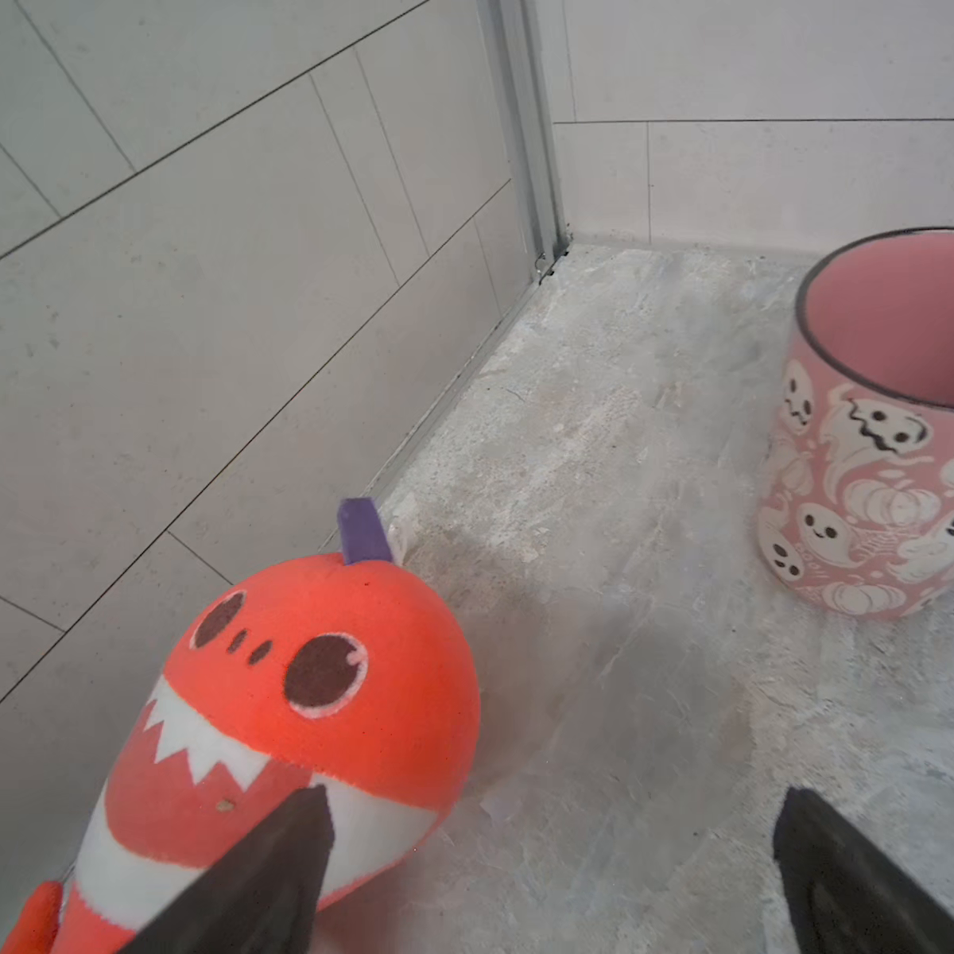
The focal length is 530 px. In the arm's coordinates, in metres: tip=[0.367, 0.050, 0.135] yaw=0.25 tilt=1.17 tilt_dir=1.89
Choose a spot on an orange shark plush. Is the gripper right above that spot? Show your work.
Orange shark plush: pixel (310, 686)
Spot straight below the gripper: (605, 902)
Error right in the picture ≈ -0.075 m
Error up in the picture ≈ 0.042 m
Picture right, in the arm's axes = (cos(yaw), sin(yaw)) = (cos(0.25), sin(0.25)) = (0.969, 0.247)
Picture up, in the arm's axes = (-sin(yaw), cos(yaw)) = (-0.247, 0.969)
Move = error right · picture right + error up · picture up = -0.075 · (0.969, 0.247) + 0.042 · (-0.247, 0.969) = (-0.083, 0.022) m
Target = tip + move = (0.367, 0.050) + (-0.083, 0.022) = (0.284, 0.072) m
Distance to move = √((-0.083)² + 0.022²) = 0.086 m
Lined up (within 0.02 m)? 0.086 ≥ 0.02, so no
